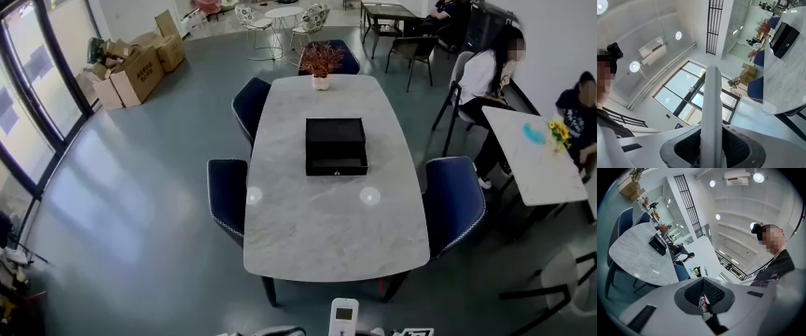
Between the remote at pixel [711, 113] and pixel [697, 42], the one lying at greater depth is pixel [697, 42].
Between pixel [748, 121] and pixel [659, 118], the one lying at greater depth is pixel [659, 118].
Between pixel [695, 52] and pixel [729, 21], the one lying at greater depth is pixel [695, 52].
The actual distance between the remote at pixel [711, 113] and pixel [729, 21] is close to 477 cm.
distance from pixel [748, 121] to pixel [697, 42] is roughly 583 cm
